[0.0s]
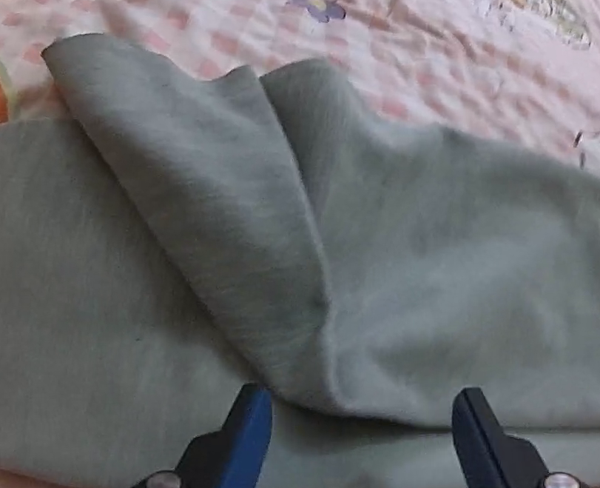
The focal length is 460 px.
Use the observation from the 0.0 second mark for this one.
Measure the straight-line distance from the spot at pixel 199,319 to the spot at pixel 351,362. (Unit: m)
0.058
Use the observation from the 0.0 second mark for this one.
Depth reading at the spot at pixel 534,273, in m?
0.221
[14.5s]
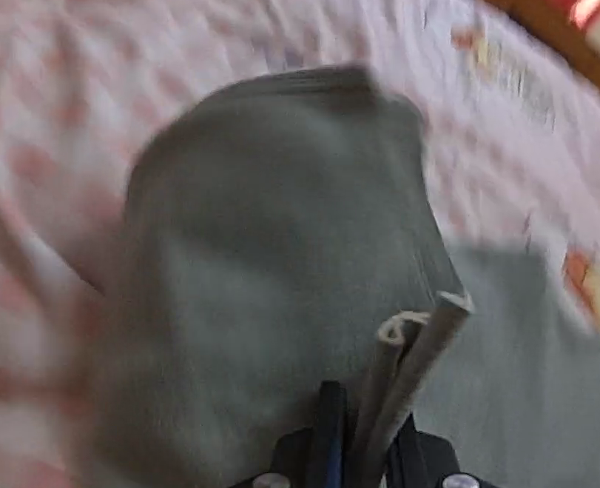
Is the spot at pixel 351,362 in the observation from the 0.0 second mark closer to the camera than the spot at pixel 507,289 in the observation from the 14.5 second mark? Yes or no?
yes
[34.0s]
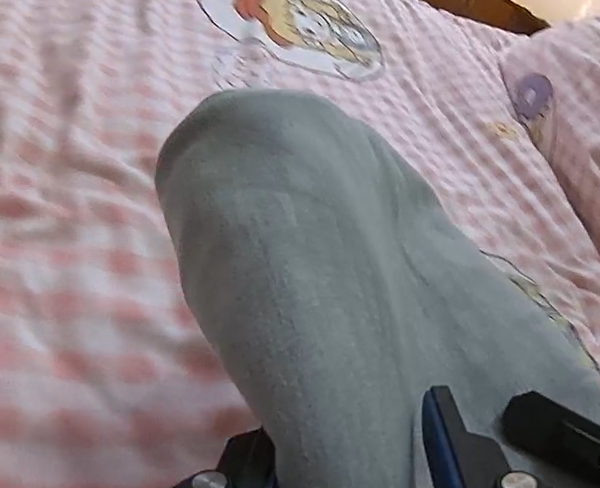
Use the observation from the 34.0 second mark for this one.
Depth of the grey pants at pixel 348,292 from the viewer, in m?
0.109
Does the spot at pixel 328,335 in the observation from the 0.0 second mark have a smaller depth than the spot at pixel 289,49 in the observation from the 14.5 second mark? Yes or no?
yes
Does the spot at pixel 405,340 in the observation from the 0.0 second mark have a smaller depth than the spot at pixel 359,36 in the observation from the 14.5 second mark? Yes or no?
yes
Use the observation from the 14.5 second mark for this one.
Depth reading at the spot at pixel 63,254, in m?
0.166
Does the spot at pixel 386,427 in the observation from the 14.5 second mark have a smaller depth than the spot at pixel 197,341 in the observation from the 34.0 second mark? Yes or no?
yes
